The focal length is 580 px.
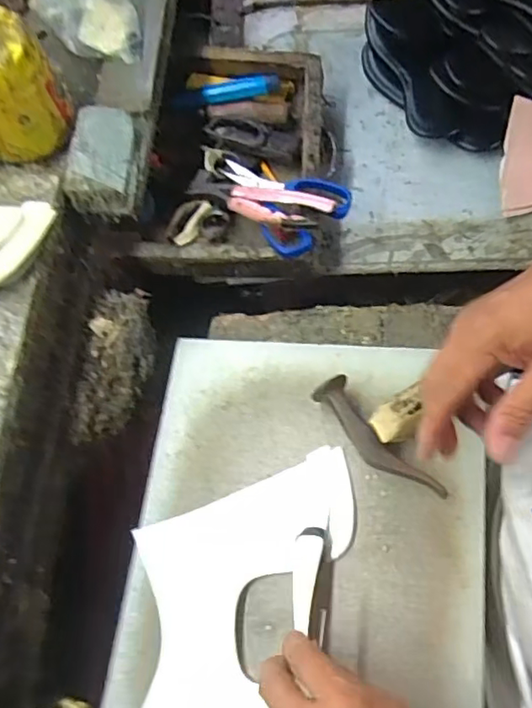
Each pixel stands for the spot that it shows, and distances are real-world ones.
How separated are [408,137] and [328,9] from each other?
273 mm

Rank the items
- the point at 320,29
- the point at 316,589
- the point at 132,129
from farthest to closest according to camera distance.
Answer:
1. the point at 320,29
2. the point at 132,129
3. the point at 316,589

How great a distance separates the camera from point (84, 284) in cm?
59.4

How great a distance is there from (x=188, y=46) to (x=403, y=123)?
47.5 cm

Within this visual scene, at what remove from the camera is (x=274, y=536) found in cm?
45.5

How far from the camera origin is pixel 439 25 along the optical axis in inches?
29.73

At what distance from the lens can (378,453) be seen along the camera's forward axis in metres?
0.449

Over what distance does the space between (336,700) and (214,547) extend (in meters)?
0.161

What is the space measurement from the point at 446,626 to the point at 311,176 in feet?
1.615

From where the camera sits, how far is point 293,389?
1.659 ft

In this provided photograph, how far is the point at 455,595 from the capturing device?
0.412m

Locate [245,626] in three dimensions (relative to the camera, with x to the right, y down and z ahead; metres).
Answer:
(-0.014, 0.210, 0.433)

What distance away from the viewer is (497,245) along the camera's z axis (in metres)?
0.665

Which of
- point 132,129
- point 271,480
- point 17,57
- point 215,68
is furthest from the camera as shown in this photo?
point 215,68

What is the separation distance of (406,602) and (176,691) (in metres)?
0.180

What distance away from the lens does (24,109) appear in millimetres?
561

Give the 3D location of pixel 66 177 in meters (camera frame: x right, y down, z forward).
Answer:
(-0.174, -0.155, 0.564)

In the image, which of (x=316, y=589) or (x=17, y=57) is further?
(x=17, y=57)

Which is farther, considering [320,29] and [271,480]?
[320,29]

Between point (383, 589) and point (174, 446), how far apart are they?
21.2 cm

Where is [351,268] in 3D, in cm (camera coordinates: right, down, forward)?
(10.5, -9.7, 68.7)

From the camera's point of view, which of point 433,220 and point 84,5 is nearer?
point 84,5

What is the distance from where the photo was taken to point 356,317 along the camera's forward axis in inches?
21.75
